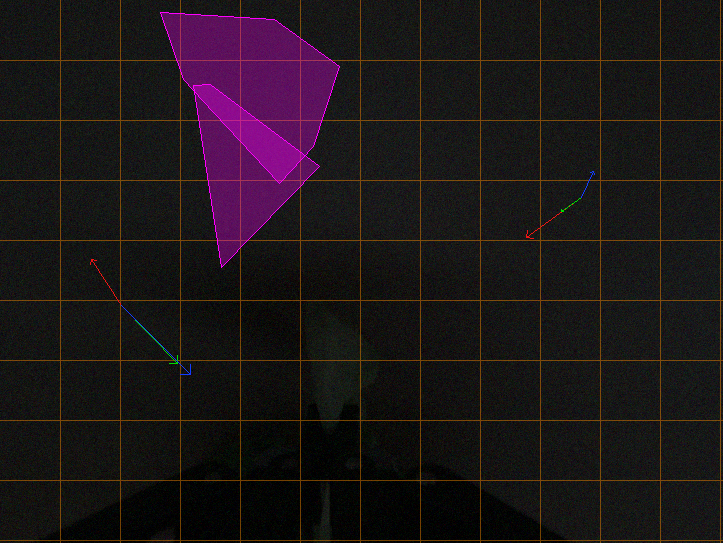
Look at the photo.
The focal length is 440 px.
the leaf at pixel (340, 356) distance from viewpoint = 0.151 metres
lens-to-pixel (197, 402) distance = 0.172 metres
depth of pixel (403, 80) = 0.163 metres
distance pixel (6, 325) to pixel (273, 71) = 0.139 metres
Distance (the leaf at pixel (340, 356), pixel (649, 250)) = 0.132 metres
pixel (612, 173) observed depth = 0.172 metres
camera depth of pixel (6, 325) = 0.164 metres
